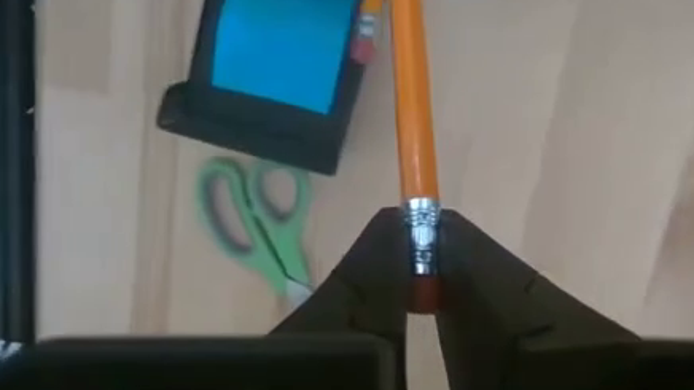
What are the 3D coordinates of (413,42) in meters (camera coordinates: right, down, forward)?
(0.017, -0.038, 0.125)

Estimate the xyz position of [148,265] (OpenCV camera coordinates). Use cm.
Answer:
(-13.7, 4.8, 36.8)

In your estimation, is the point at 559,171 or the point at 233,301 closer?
the point at 559,171

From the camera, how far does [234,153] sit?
34.3 centimetres

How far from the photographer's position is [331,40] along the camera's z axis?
308mm

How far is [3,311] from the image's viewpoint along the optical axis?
374 mm

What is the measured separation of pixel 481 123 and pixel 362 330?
0.28 metres

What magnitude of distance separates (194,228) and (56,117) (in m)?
0.12

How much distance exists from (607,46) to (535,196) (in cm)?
10.5

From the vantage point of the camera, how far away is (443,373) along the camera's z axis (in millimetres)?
375

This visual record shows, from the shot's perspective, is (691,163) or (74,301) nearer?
(691,163)

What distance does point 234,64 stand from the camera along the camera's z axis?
316 mm

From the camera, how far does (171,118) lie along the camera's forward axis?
0.32 meters

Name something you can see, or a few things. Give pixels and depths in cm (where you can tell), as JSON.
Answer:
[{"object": "metal ferrule", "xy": [421, 230], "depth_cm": 10.0}, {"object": "black organizer", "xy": [260, 134], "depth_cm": 32.2}, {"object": "orange pencil", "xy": [405, 53]}]

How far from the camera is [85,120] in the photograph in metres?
0.34

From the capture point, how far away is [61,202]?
36.0cm
